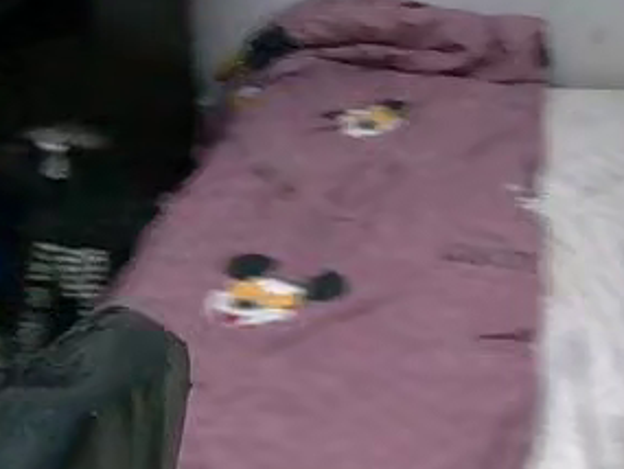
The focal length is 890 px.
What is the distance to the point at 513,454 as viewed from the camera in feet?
2.088

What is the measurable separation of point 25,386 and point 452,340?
2.365 ft

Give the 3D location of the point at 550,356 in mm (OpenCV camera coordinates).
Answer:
(211, 107, 765)

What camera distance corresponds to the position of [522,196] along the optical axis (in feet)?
3.346

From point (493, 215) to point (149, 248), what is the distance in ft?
1.224

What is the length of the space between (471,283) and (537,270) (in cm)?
7.4

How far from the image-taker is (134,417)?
8.1 cm

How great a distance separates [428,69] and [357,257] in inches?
21.94

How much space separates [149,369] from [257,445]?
1.959 feet

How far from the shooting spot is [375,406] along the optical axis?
700 mm

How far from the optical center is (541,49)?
1355mm

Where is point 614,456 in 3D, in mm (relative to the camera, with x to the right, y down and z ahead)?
(229, 168, 643)

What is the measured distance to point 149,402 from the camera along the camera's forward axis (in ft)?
0.280

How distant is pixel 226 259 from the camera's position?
94.1 cm

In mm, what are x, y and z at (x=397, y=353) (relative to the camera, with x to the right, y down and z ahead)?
(75, 104, 763)

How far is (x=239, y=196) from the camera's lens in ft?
3.469

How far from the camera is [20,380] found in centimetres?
7.9
